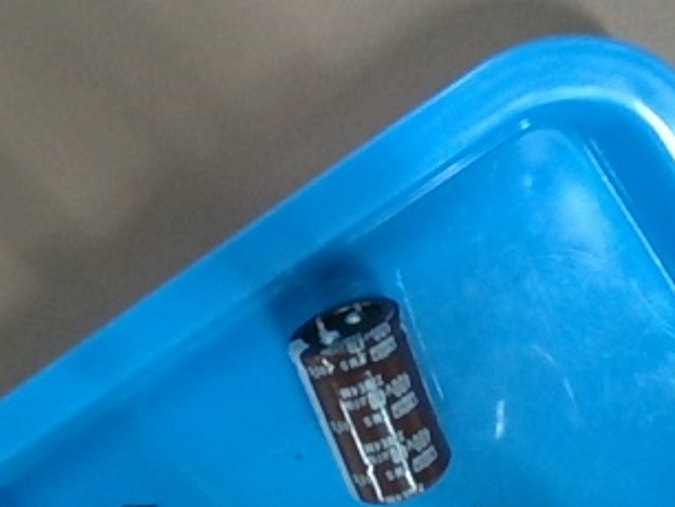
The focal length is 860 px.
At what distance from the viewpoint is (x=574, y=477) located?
247 millimetres

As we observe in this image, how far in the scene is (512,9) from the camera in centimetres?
20.8

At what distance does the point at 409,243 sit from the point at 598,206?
1.97 inches

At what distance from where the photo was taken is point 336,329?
0.701 ft

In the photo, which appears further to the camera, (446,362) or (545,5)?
(446,362)

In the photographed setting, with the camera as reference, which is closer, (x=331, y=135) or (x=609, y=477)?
(x=331, y=135)

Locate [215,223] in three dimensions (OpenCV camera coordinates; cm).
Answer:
(-3.2, -0.8, 22.9)

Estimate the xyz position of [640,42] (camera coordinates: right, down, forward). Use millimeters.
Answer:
(75, -52, 209)

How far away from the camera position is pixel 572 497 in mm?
249

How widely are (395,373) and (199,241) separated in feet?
0.212

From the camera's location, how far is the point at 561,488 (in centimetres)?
24.8

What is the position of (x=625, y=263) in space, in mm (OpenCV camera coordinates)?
(77, 3, 225)

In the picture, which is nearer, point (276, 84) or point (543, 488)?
point (276, 84)

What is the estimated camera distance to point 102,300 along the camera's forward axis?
0.237m

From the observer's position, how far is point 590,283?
227 millimetres

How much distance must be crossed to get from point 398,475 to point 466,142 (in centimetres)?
8.6

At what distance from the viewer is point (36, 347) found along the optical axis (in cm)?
24.2

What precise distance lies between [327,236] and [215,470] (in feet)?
0.302

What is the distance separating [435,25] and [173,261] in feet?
0.304

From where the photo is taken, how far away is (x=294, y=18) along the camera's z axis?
0.692ft

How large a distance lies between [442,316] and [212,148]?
75 millimetres
